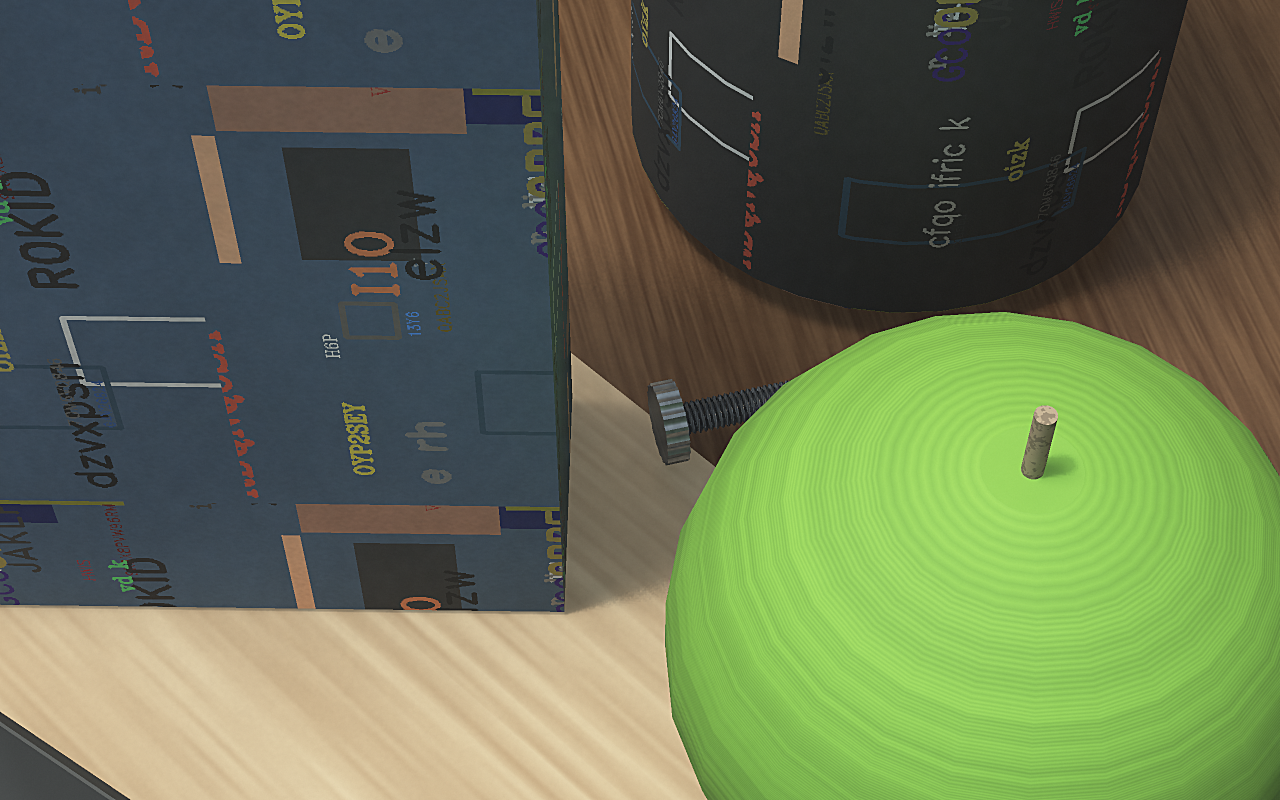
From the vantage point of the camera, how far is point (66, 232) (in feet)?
0.851

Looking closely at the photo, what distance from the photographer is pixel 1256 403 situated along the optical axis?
348 mm

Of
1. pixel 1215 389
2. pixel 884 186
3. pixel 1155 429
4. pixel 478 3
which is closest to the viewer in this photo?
pixel 478 3

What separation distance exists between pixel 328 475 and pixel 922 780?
3.59 inches

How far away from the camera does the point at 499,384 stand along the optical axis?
0.924 feet

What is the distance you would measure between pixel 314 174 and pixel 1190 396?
101 millimetres

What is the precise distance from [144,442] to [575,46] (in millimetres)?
127

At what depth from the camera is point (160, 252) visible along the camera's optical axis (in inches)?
10.32

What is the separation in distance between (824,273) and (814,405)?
0.081 m

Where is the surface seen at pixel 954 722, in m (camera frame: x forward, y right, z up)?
(0.245, 0.033, -0.034)

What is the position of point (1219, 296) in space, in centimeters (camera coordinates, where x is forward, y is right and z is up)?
(36.0, 8.9, 1.6)

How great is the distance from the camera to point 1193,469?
0.257 meters

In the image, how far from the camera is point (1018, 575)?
0.247 meters

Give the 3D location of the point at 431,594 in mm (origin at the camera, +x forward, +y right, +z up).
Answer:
(321, -28, -27)

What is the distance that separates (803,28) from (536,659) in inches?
3.63

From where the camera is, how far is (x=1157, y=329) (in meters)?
0.356

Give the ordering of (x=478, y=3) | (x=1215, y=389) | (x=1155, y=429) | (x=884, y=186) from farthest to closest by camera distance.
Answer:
(x=1215, y=389) → (x=884, y=186) → (x=1155, y=429) → (x=478, y=3)

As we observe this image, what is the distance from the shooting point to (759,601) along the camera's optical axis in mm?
257

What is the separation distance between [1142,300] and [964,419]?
111 millimetres

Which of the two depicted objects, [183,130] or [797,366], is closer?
[183,130]

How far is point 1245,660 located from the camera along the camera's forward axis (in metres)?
0.251
